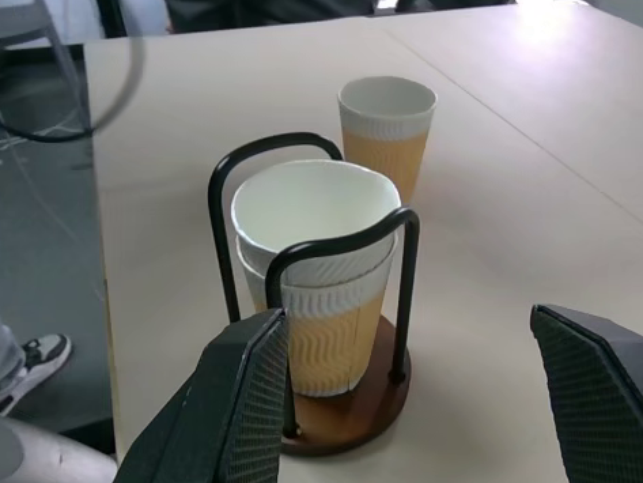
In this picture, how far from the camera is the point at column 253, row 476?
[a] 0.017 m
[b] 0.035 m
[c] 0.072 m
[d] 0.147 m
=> [c]
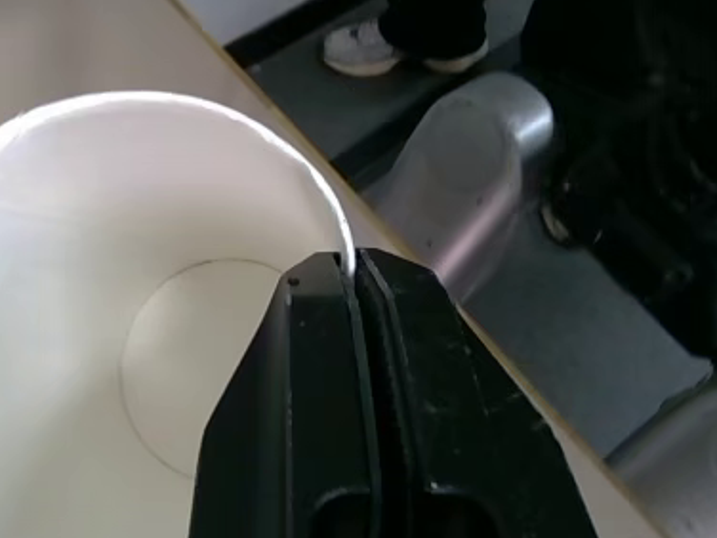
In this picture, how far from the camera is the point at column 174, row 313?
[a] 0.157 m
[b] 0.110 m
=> [a]
